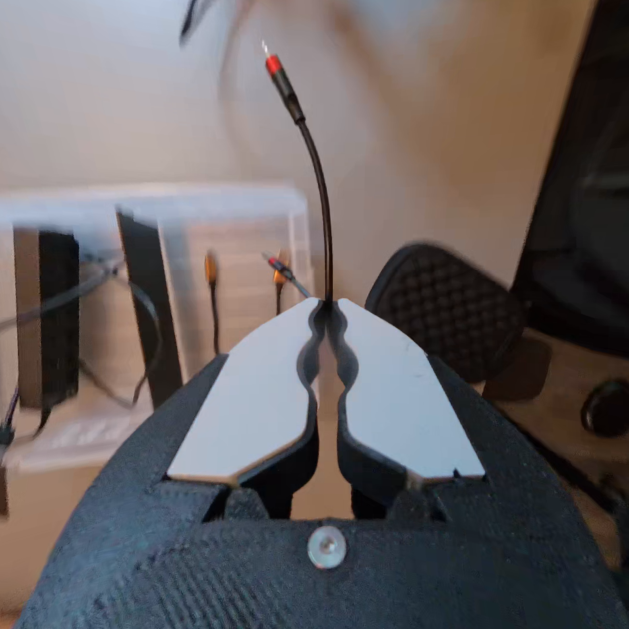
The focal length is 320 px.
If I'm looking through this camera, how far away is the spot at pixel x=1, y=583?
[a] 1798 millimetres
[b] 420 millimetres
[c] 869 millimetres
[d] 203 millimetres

[b] 420 millimetres

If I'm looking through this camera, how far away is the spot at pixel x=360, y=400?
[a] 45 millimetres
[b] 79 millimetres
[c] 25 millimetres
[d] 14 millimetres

[b] 79 millimetres

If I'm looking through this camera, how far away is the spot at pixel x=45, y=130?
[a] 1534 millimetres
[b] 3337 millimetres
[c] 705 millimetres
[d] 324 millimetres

[d] 324 millimetres

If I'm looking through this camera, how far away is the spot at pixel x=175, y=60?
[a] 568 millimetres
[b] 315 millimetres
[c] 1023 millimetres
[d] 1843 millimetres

[b] 315 millimetres

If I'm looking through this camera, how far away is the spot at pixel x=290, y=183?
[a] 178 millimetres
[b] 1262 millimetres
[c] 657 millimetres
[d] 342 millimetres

[d] 342 millimetres

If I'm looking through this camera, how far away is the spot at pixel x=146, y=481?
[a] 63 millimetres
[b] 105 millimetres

[a] 63 millimetres

